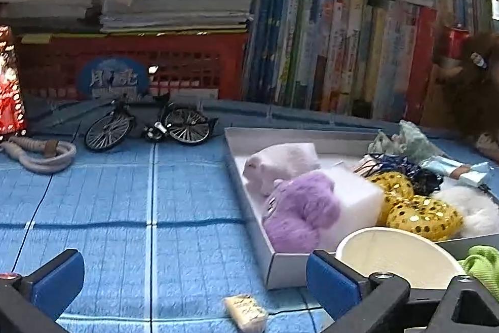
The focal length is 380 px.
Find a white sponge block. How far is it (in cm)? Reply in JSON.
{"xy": [355, 193], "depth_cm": 30.0}
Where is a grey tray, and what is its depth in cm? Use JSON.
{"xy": [289, 266], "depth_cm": 25.4}
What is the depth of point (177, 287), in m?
0.259
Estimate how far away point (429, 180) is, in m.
0.347
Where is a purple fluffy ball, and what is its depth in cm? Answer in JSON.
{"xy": [302, 206], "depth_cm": 28.1}
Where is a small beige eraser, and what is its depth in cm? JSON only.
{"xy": [246, 315], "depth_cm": 22.5}
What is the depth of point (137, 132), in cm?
49.6
